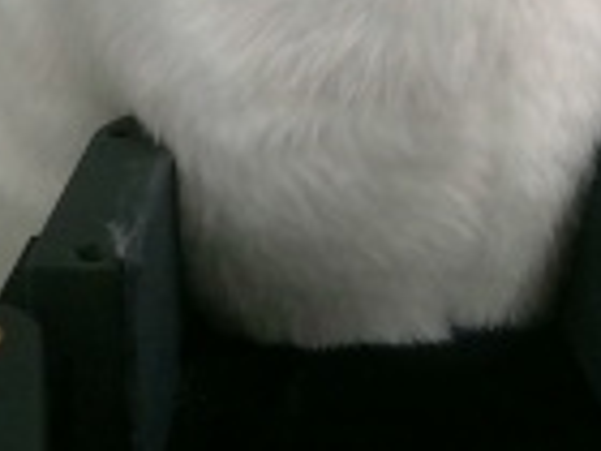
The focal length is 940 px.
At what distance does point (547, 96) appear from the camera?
9.0 centimetres

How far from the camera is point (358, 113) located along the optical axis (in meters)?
0.105

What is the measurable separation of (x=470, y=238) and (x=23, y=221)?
5.7 cm

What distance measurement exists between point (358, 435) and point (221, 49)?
0.040 metres

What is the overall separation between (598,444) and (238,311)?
3.8 cm

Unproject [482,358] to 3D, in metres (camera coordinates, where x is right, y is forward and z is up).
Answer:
(0.019, 0.098, -0.013)

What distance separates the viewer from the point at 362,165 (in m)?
0.098

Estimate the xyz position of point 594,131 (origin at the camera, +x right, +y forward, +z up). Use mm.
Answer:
(29, 93, 10)

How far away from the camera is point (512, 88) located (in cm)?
8.9

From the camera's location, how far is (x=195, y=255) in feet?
0.306

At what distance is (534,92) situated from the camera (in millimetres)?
90

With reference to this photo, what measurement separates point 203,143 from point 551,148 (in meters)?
0.034

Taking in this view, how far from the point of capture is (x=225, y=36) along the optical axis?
95mm

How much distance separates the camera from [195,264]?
9.4cm

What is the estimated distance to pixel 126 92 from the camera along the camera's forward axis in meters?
0.093

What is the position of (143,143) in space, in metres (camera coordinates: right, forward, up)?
(-0.015, 0.090, 0.008)
